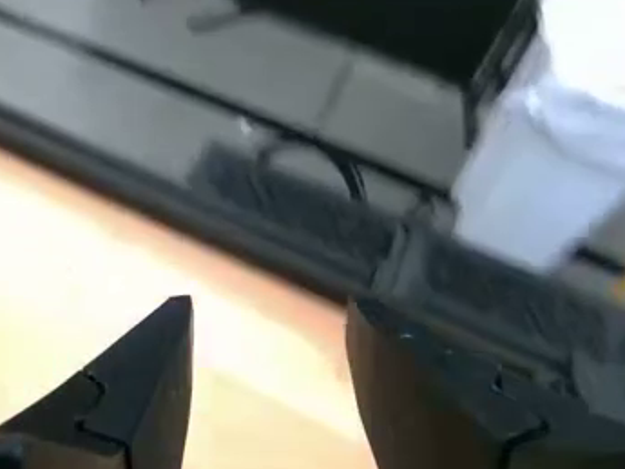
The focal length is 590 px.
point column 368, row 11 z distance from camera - 1888 millimeters
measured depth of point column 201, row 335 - 283 millimeters
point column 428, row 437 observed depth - 79 millimeters
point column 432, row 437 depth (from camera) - 78 millimeters
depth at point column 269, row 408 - 270 millimeters
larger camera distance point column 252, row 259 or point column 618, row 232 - point column 618, row 232
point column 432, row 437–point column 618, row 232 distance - 1487 millimeters
